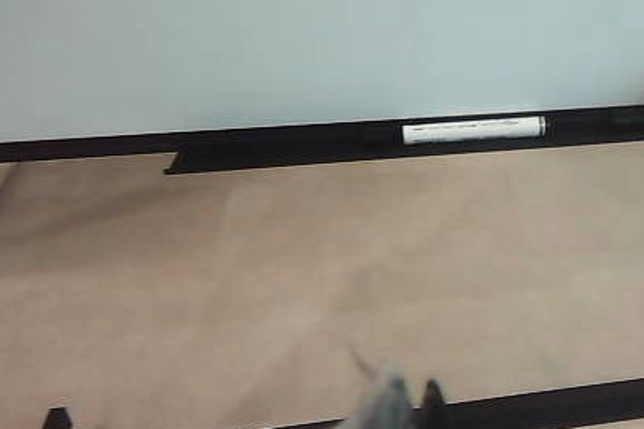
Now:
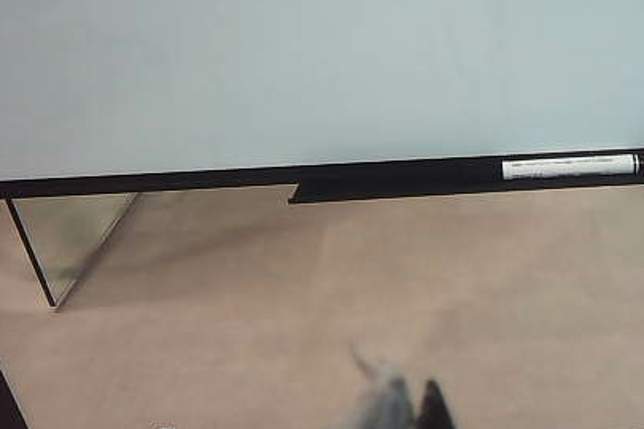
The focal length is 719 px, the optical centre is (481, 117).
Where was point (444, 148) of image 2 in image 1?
[340, 112]
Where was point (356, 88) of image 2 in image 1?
[239, 47]
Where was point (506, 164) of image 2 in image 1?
[407, 128]
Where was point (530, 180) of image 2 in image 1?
[432, 144]
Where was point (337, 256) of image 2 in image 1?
[244, 220]
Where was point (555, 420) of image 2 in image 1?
[468, 377]
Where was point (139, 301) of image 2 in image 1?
[25, 272]
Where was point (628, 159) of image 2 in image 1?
[534, 122]
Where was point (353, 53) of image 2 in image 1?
[234, 8]
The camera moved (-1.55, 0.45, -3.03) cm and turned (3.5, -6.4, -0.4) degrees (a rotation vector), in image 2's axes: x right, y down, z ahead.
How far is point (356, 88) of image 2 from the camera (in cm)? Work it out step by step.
Same point in image 1: (239, 47)
Lens distortion: small
Without the rotation = (239, 47) rotated by (-3.5, 6.4, 0.4) degrees = (327, 91)
Disparity in x = 327 - 356 = -29 px
Pixels from centre = 327 - 481 = -154 px
Depth = (focal length × move right - pixels from centre × move ahead) / disparity = (719 × (-1.55) - (-154) × (-3.03)) / (-29) = (-1114.45 - 466.62) / (-29) = -1581.07 / (-29) = 54.5 cm
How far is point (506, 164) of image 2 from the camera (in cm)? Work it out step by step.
Same point in image 1: (407, 128)
Lens distortion: small
Without the rotation = (407, 128) rotated by (-3.5, 6.4, 0.4) degrees = (487, 172)
Disparity in x = 487 - 506 = -19 px
Pixels from centre = 487 - 481 = 6 px
Depth = (focal length × move right - pixels from centre × move ahead) / disparity = (719 × (-1.55) - 6 × (-3.03)) / (-19) = (-1114.45 - (-18.18)) / (-19) = -1096.27 / (-19) = 57.7 cm
